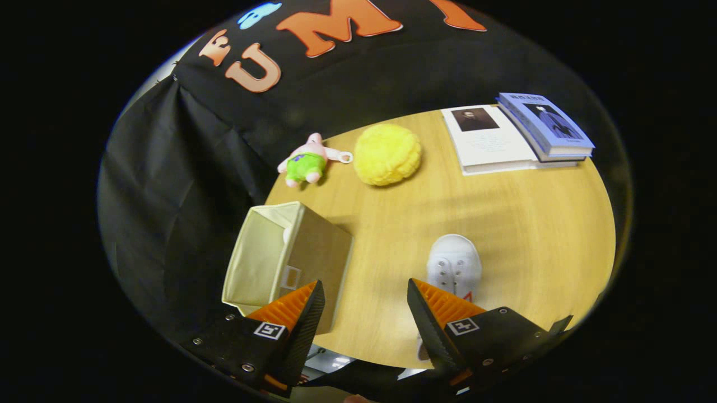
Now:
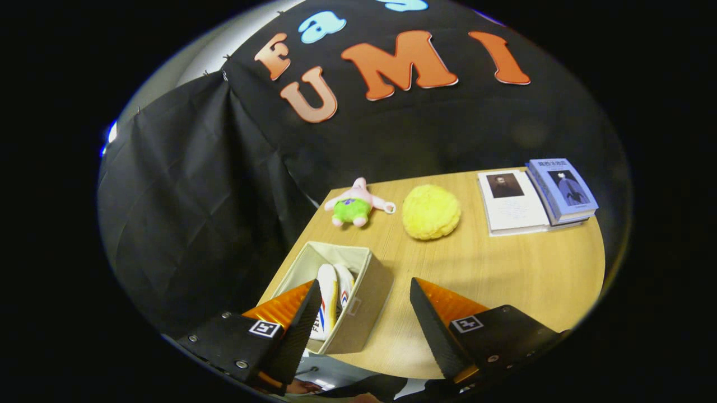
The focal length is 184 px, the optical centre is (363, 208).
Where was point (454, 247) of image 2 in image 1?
[419, 190]
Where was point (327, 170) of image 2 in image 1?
[287, 136]
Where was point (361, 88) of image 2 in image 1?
[300, 49]
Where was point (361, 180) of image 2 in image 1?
[315, 135]
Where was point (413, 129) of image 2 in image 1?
[360, 75]
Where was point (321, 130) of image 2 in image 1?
[270, 96]
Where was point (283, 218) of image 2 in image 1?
[253, 193]
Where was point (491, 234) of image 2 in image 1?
[465, 172]
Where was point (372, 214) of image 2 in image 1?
[328, 167]
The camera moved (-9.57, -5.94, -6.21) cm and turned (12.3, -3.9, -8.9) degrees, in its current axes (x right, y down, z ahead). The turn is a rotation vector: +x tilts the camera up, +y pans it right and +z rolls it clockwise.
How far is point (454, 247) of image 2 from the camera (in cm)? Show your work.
In image 1: (419, 190)
Lens distortion: too large to triangulate
Estimated depth ≈ 44.7 cm
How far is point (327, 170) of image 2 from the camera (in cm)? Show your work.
In image 1: (287, 136)
Lens distortion: too large to triangulate
Estimated depth ≈ 104.5 cm
